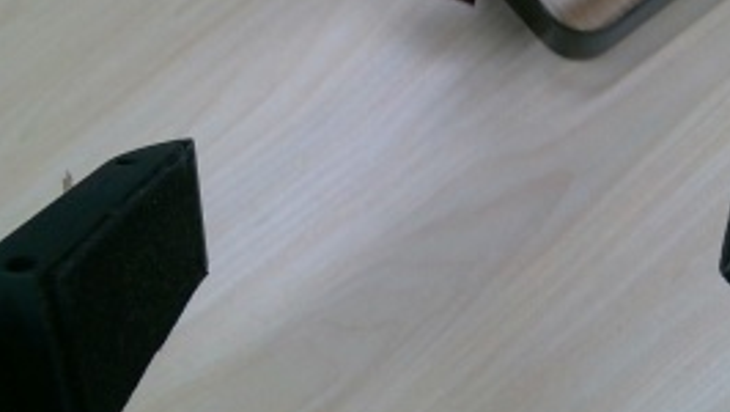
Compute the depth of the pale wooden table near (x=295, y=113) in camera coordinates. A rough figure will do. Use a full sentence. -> Seen from the camera, the pale wooden table near (x=295, y=113) lies at a depth of 11 inches.
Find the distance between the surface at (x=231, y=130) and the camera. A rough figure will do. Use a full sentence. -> Looking through the camera, the surface at (x=231, y=130) is about 11 inches away.
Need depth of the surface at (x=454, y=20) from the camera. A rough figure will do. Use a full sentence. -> The surface at (x=454, y=20) has a depth from the camera of 11 inches.
